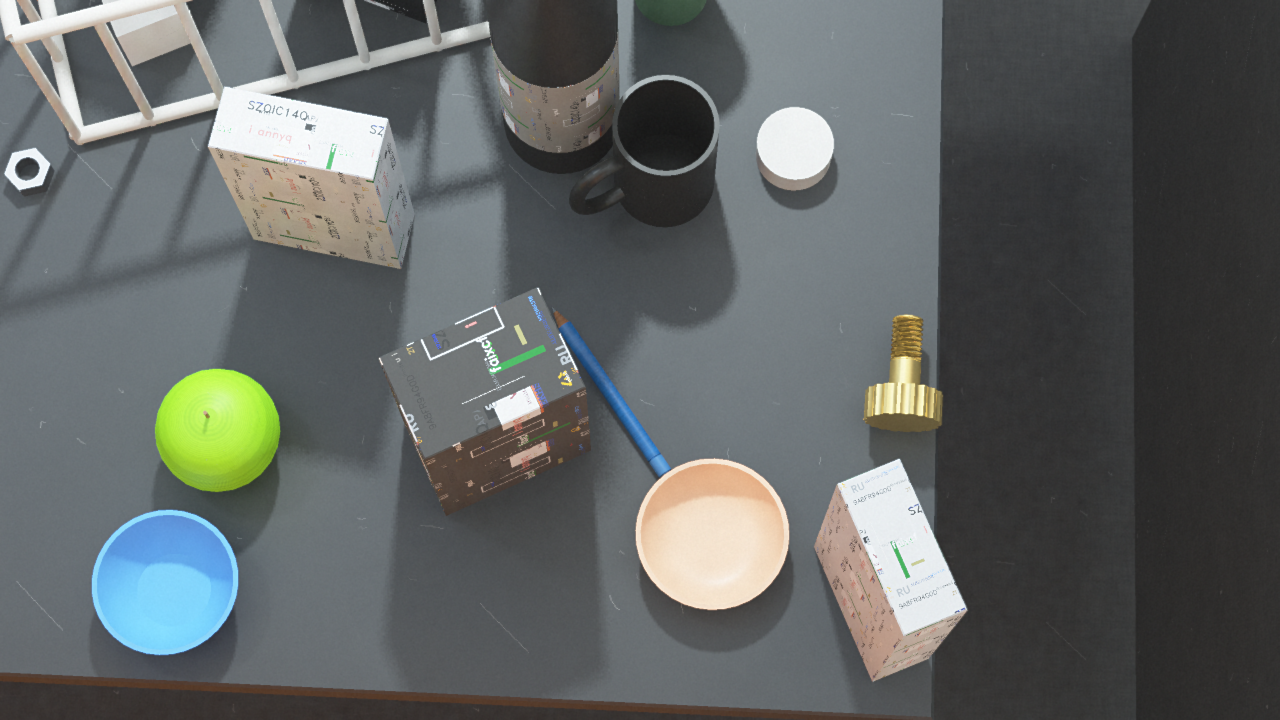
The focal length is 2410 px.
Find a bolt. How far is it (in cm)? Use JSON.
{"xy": [904, 386], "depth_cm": 147.9}
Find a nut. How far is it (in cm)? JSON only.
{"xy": [24, 161], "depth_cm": 155.9}
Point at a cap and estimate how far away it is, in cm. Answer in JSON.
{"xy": [794, 148], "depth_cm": 154.6}
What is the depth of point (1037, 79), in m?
2.581
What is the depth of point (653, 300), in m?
1.542
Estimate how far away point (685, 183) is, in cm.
148.0
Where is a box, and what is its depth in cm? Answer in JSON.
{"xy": [313, 176], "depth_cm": 139.9}
